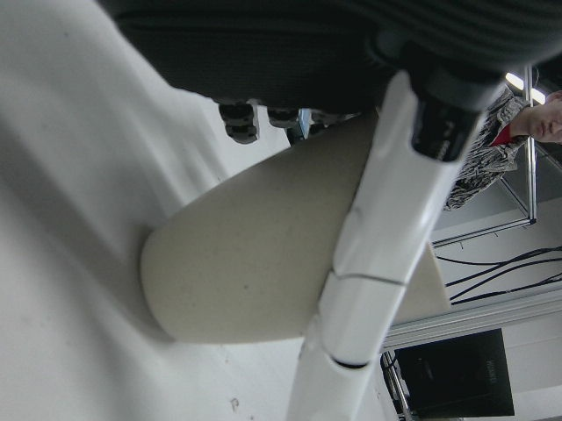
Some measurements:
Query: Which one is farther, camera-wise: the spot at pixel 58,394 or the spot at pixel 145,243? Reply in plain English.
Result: From the camera's viewpoint, the farther of the spot at pixel 58,394 and the spot at pixel 145,243 is the spot at pixel 145,243.
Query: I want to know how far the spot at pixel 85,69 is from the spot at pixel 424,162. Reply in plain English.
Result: The distance from the spot at pixel 85,69 to the spot at pixel 424,162 is 15.1 cm.
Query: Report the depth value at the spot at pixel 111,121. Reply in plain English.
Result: The distance between the lens and the spot at pixel 111,121 is 17.7 cm.
